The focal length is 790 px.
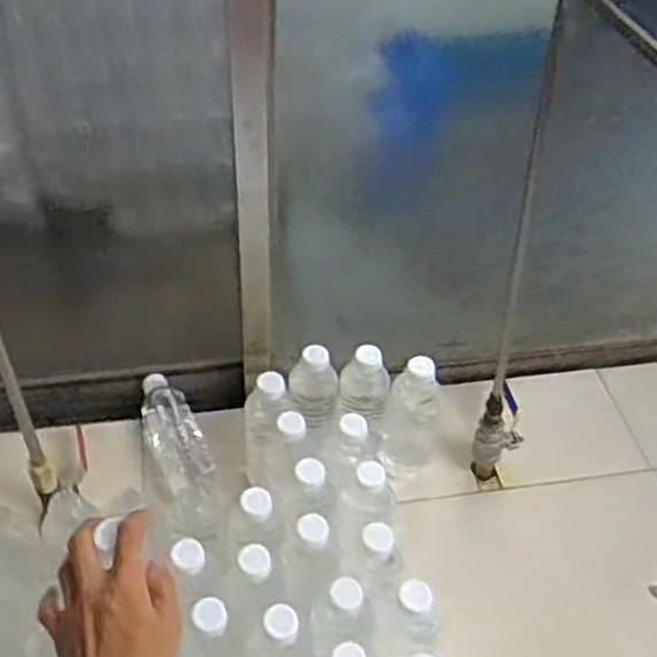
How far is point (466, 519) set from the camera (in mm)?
946

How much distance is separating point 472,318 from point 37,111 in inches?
63.53

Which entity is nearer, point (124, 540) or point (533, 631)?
point (124, 540)

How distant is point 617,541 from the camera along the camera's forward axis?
0.880 m

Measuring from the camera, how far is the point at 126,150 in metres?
2.216

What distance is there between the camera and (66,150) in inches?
85.79

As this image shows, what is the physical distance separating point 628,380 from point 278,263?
510mm

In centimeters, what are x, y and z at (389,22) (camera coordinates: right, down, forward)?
(17.1, -86.0, 218.4)

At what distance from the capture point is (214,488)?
0.868 metres

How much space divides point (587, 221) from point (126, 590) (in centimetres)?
69.5

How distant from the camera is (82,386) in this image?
96.9 centimetres

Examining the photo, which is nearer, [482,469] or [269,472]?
[269,472]

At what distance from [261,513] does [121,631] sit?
0.179m

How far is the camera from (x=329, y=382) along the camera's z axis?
0.825 metres

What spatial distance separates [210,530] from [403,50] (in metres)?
1.816

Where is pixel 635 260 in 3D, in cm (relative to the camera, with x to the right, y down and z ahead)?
(39.6, -8.9, 104.4)

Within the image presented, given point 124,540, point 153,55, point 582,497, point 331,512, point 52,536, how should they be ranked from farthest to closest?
point 153,55 → point 582,497 → point 331,512 → point 52,536 → point 124,540

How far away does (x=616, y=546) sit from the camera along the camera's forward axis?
879 millimetres

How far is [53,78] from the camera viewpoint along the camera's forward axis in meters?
2.103

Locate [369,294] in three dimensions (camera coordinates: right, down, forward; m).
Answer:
(0.051, -0.044, 1.017)

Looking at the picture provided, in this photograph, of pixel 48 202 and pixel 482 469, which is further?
pixel 48 202

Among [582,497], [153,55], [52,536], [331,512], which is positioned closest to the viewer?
[52,536]

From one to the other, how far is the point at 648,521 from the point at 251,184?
0.562 metres
